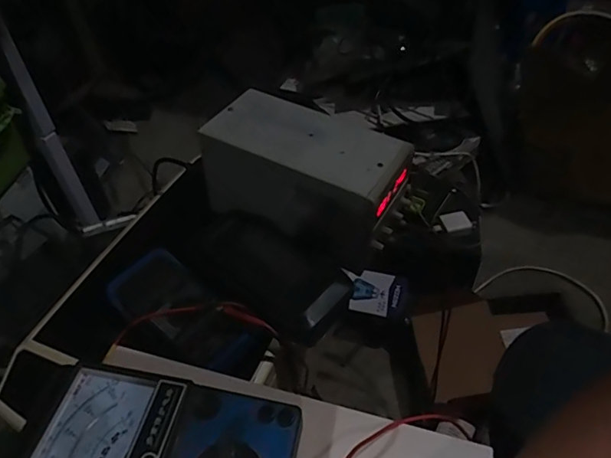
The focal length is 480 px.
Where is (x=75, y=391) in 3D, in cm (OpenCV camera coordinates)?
(-15.9, 11.3, 33.2)

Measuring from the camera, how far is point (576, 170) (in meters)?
1.11

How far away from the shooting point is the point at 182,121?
147.3 centimetres

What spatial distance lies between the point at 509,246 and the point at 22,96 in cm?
101.7

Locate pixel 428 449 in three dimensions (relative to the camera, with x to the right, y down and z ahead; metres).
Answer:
(0.085, 0.154, 0.334)

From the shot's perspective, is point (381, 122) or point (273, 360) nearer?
point (273, 360)

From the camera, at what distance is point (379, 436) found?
339mm

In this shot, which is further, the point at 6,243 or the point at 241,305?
the point at 6,243

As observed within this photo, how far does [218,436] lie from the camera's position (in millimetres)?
303

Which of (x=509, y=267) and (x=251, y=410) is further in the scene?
(x=509, y=267)

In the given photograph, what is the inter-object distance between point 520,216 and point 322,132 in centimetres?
66.0

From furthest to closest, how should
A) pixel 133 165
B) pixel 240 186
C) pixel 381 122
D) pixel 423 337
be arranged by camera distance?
pixel 133 165
pixel 381 122
pixel 423 337
pixel 240 186

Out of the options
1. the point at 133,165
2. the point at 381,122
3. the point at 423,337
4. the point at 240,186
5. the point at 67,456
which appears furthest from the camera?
the point at 133,165

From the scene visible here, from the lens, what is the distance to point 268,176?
0.61 m

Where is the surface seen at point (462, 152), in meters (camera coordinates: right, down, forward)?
(0.339, -0.166, 1.037)

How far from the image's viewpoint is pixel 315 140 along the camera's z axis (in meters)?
0.62

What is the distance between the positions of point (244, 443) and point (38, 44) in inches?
39.02

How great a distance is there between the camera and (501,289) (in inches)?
36.00

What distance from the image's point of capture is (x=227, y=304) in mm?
580

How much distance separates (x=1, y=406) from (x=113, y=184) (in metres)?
0.82

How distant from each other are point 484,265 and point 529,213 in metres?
0.18

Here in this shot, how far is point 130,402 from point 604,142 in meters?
1.08

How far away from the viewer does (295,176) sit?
1.923 ft
